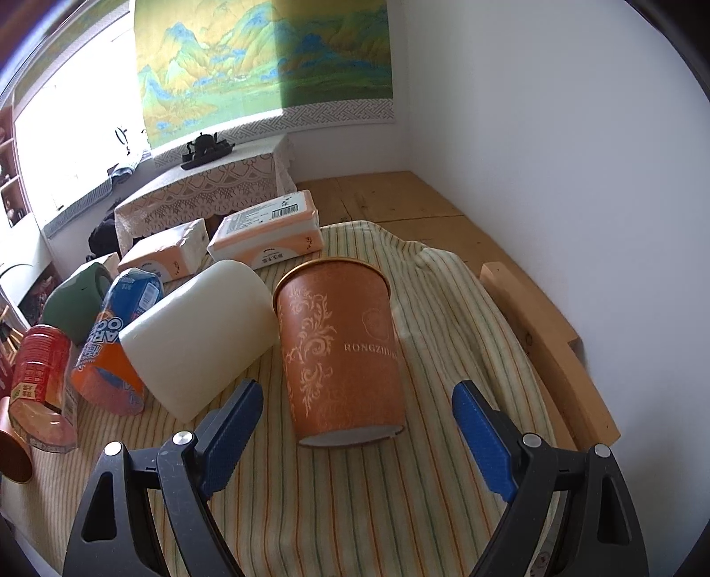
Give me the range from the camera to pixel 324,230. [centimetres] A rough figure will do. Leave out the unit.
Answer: 31
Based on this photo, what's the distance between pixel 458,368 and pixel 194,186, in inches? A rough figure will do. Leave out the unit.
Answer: 38
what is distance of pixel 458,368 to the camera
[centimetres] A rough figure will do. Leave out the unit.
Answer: 18
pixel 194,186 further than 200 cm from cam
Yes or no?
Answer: no
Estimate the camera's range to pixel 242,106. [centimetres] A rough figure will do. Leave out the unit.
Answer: 111
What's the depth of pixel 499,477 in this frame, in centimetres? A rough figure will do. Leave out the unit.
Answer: 6
